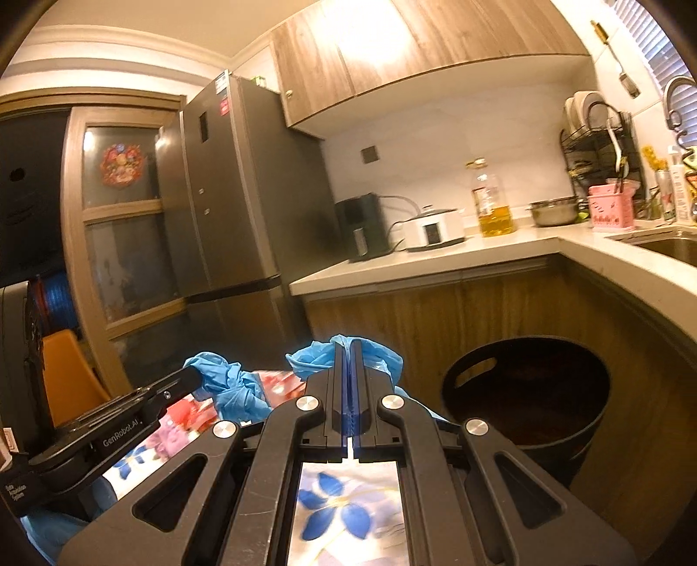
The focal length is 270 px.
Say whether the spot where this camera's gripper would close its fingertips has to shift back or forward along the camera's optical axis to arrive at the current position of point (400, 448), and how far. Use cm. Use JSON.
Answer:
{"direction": "back", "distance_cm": 6.1}

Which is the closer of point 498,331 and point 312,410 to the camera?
point 312,410

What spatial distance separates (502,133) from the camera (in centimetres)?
103.0

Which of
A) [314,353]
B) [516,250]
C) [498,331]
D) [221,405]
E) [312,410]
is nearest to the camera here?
[312,410]

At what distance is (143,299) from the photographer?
1.17m

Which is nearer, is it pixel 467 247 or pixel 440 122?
pixel 467 247

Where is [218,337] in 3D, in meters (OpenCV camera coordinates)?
(-0.628, 0.254, 1.210)

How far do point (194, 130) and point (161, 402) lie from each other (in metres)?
1.30

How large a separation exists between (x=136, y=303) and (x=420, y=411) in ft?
5.09

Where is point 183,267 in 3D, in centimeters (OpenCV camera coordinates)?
(-84.6, -9.2, 122.0)

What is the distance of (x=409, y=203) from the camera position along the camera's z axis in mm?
1329

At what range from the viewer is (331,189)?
1503 millimetres

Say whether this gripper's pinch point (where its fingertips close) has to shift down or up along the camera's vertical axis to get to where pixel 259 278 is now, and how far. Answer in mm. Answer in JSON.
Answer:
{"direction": "up", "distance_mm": 64}

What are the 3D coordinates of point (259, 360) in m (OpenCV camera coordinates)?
(-0.381, 0.327, 1.110)

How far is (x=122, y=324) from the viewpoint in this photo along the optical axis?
3.278 feet

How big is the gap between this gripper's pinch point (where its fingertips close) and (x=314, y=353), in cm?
2.0

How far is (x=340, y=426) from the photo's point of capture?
7.8cm

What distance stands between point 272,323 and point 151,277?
857mm

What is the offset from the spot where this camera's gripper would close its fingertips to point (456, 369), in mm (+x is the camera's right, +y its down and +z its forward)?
(152, 80, 210)

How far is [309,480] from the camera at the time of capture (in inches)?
10.61

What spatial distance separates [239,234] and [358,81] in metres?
0.84

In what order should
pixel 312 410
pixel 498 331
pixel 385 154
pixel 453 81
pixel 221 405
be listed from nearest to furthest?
pixel 312 410, pixel 221 405, pixel 498 331, pixel 453 81, pixel 385 154

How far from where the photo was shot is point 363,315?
986mm

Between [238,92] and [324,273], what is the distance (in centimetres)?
90.7

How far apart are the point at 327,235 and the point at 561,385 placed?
1.25 m

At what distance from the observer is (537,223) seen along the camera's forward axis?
0.95 metres

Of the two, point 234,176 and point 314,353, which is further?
point 234,176
